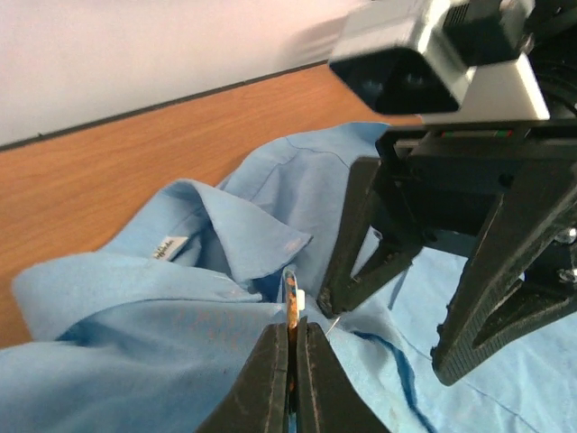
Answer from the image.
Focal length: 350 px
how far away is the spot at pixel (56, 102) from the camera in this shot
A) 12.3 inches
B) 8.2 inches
A)
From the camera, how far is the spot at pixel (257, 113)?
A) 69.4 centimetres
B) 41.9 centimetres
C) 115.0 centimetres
B)
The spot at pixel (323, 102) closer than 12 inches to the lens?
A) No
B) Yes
A)
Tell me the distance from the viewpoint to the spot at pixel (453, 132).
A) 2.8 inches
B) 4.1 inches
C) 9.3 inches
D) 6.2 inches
D)
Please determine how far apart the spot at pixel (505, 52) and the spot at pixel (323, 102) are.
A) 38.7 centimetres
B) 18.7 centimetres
A)
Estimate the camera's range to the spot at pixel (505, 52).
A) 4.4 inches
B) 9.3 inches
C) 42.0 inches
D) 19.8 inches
A)
